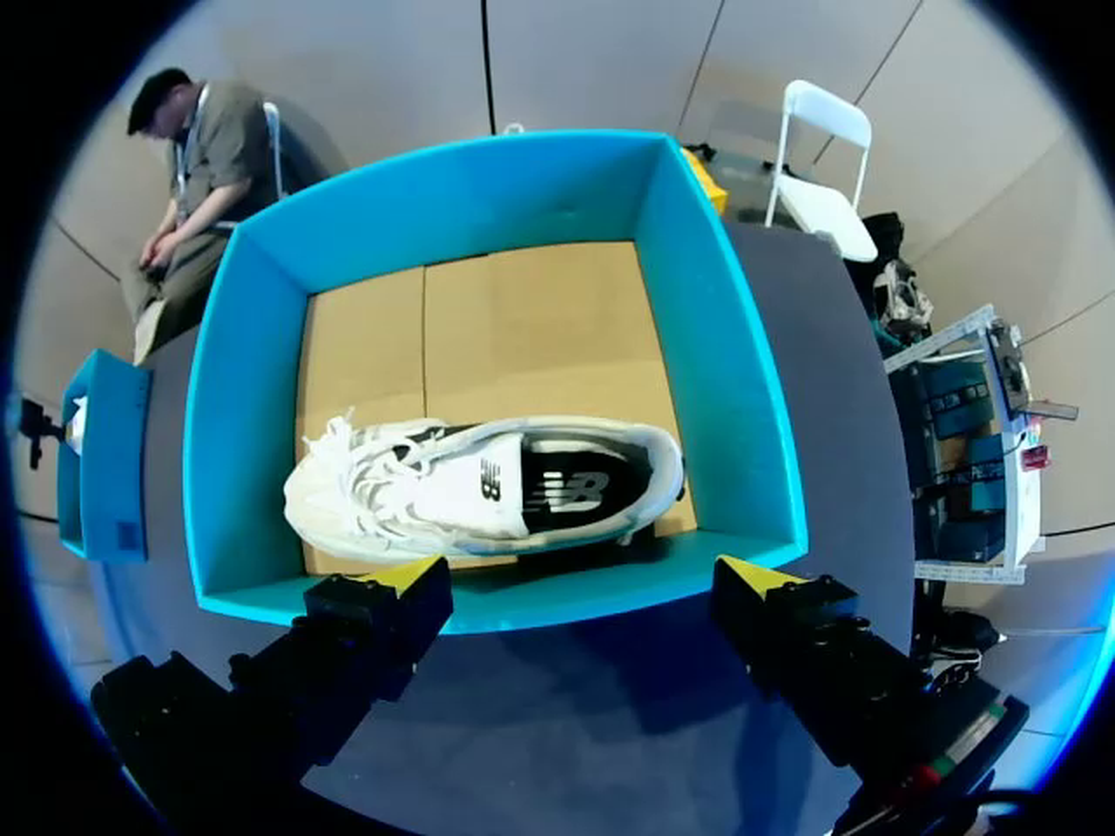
Q: Imagine walking toward the camera from a point far beyond both objects along its line of sight. Which would you reach first, the shoebox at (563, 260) or the shoe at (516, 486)?
A: The shoebox.
Q: If this image were a map with north pointing up, which of the shoe or the shoebox would lie further north?
A: The shoebox.
Q: If a second camera were placed far out along the first camera's view direction, facing back at it, which object would it see as closer, the shoe or the shoebox?
A: The shoebox.
